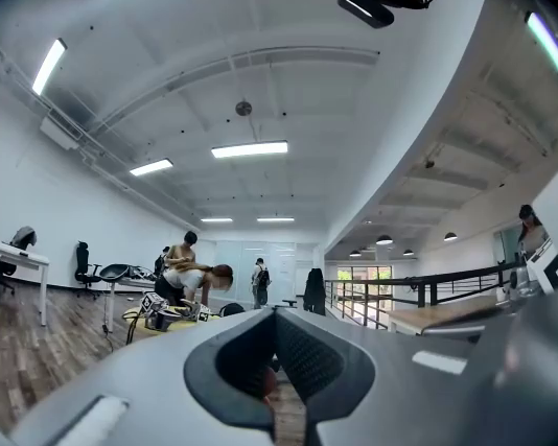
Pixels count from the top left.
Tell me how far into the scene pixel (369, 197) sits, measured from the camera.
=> 3.72 metres.
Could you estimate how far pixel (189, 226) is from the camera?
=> 10.25 metres.
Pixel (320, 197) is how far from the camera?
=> 8.86 metres.
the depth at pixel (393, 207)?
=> 7.85 metres.
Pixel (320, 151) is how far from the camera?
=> 5.89 metres.
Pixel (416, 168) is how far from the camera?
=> 5.12 metres.
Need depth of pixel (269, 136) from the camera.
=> 5.47 metres.
